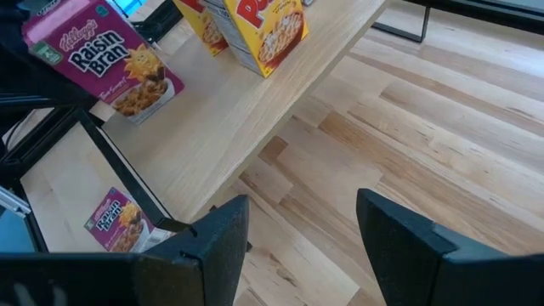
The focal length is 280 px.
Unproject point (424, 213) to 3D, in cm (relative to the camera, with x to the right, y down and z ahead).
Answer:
(17.5, 7.0, 32.4)

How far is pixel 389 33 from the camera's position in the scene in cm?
45.1

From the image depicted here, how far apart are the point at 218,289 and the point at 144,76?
0.274m

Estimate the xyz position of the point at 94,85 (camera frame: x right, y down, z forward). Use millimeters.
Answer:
(-176, -67, 265)

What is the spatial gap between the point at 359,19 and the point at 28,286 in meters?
0.317

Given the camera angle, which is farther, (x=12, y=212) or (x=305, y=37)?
(x=12, y=212)

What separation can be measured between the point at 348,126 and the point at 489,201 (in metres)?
0.190

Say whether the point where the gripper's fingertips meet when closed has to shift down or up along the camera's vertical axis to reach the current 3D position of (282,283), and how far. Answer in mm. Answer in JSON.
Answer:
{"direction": "down", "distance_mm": 141}

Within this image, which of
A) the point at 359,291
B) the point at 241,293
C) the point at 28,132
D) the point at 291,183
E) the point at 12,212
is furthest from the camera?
the point at 28,132

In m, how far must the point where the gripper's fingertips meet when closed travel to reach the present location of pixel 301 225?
0.266

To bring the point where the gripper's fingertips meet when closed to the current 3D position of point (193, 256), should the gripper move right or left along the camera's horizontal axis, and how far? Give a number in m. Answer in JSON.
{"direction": "left", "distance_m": 0.028}

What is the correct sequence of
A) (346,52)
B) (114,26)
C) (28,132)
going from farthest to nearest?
(28,132) → (346,52) → (114,26)

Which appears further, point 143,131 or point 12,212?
point 12,212

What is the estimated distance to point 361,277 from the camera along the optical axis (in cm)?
31.6

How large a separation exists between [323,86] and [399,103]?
0.119m

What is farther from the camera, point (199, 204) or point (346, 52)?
point (346, 52)

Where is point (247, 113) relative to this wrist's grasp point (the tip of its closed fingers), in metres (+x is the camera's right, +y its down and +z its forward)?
(-0.039, -0.060, 0.170)

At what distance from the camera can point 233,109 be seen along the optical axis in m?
0.288

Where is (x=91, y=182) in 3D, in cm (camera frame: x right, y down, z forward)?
(-35.2, 5.3, 52.2)

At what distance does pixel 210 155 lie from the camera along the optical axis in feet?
0.891

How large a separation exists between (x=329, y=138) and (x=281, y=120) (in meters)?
0.156

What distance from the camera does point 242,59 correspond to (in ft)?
0.958

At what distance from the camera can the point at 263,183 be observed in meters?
0.408

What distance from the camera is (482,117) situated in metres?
0.349

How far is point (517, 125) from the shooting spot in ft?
1.089

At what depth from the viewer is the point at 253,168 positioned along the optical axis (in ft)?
1.389

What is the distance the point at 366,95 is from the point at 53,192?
615 mm
